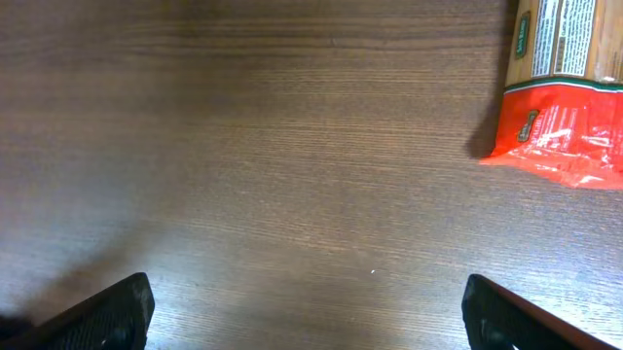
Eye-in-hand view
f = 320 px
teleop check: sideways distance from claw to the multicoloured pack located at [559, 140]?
17.0cm to the right or so.
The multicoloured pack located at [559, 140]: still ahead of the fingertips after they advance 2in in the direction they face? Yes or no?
yes
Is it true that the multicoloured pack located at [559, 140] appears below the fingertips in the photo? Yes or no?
No.
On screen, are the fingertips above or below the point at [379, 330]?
The fingertips appear above the point at [379, 330] in the photo.
